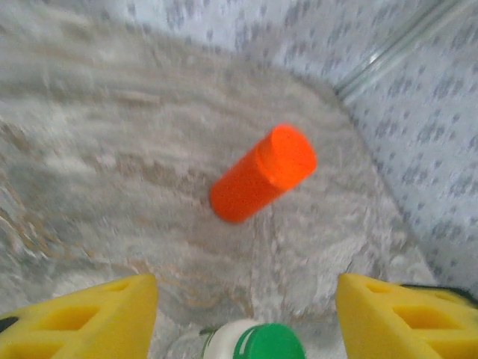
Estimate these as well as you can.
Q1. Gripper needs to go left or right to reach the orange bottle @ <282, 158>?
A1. The answer is right.

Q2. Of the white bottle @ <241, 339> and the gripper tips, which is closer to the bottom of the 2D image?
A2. The white bottle @ <241, 339> is closer to the bottom edge than the gripper tips.

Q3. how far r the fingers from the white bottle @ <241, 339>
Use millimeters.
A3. About 85 mm from the white bottle @ <241, 339>.

